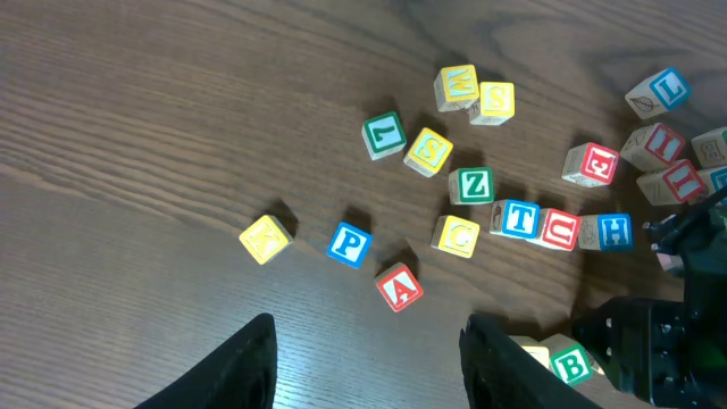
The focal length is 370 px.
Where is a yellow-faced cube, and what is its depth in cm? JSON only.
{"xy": [458, 231], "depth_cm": 31.1}
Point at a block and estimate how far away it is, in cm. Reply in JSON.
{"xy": [662, 91], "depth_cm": 32.7}
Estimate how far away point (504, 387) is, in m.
0.067
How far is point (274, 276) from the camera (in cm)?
33.1
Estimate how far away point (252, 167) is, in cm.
33.7
